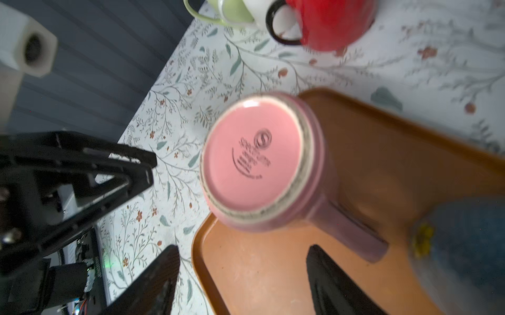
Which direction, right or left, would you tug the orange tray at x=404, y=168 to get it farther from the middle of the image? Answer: right
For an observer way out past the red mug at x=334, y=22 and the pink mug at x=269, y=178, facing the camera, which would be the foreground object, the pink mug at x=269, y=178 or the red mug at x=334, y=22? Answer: the red mug
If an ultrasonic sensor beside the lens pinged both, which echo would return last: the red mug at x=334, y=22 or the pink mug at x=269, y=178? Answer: the red mug
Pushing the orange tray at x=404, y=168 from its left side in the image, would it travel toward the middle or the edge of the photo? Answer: the edge
